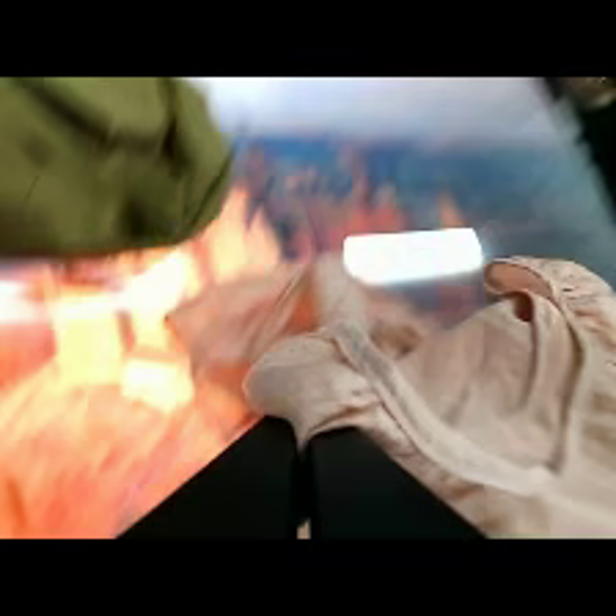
camera-to-pixel (466, 290) distance:
762 millimeters
pixel (248, 204) to pixel (466, 290) dist:
289 millimeters
pixel (193, 130) distance to camera:
575 millimeters
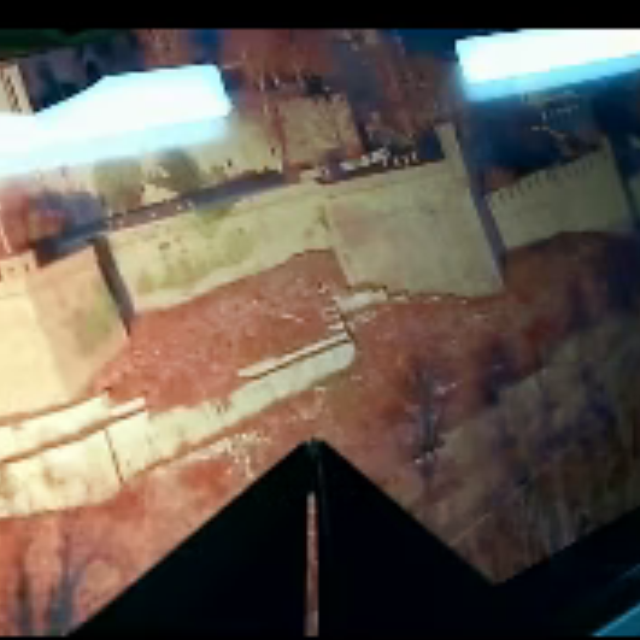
camera-to-pixel (48, 186) distance:
431 millimeters
pixel (435, 287) to pixel (9, 121) dist:
261 millimeters
pixel (265, 70) distance to camera:
502 millimeters
